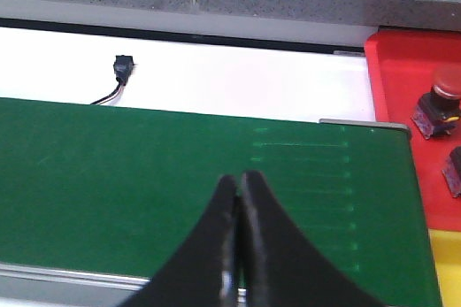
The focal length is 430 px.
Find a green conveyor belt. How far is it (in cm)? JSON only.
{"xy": [88, 188], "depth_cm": 34.1}
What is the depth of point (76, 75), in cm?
52.7
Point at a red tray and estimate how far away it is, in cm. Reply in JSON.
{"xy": [403, 58], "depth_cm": 53.3}
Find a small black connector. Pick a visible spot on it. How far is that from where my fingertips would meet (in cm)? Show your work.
Where the fingertips would meet: at (247, 208), depth: about 11.7 cm
Small black connector: at (124, 64), depth: about 51.6 cm
Forward = object depth - fingertip depth = 51.6 - 11.7 = 39.9 cm
Right of the fingertips: about -13.5 cm
Down from the fingertips: about -6.1 cm
Distance = sqrt(forward^2 + right^2 + down^2) = sqrt(39.9^2 + (-13.5)^2 + (-6.1)^2) = 42.6 cm
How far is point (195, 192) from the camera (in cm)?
33.7
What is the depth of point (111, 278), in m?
0.296
